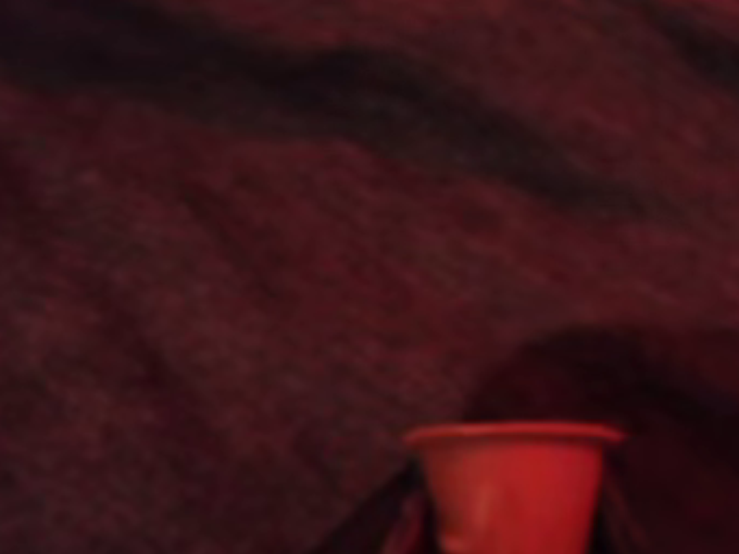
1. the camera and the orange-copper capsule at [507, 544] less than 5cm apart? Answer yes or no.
No.
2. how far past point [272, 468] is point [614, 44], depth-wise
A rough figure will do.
3cm, approximately.
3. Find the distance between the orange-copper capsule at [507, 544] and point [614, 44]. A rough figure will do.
roughly 9cm
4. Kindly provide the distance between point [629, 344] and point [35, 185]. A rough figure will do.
It's about 10cm.
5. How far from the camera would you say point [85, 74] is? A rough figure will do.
Point [85, 74] sits about 17cm away.
